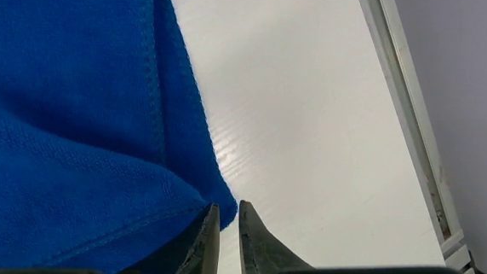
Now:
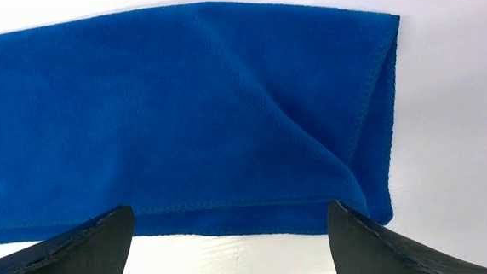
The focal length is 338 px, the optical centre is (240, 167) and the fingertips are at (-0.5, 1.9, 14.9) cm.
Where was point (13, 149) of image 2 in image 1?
out of view
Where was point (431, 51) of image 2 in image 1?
out of view
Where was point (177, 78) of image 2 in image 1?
out of view
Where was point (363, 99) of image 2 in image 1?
[147, 77]
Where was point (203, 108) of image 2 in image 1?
out of view
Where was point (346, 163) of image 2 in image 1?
[159, 163]
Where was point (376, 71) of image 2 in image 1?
[149, 34]
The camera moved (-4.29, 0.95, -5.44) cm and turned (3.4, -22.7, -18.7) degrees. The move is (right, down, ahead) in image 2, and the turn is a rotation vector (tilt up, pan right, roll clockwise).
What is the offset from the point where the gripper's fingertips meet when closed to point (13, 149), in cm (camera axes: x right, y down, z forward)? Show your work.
In image 1: out of view, so can't triangulate
Estimated depth ≈ 24.5 cm
Right of the camera ≈ -16.8 cm
Down from the camera ≈ -1.3 cm
From the fingertips = (right, down, depth) − fingertips = (-16.8, -1.3, 24.5) − (-0.5, 1.9, 14.9) = (-16.3, -3.2, 9.6) cm
If I closed now, would that point be between the fingertips? no
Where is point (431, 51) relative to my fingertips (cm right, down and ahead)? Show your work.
In image 1: out of view, so can't triangulate
Estimated depth ≈ 20.5 cm
Right of the camera = (x − centre x) × depth ÷ focal length = (431 − 240) × 20.5 ÷ 338 = 11.6 cm
Down from the camera = (y − centre y) × depth ÷ focal length = (51 − 167) × 20.5 ÷ 338 = -7.0 cm
From the fingertips = (right, down, depth) − fingertips = (11.6, -7.0, 20.5) − (-0.5, 1.9, 14.9) = (12.1, -8.9, 5.6) cm
If I closed now, would that point be between the fingertips? no
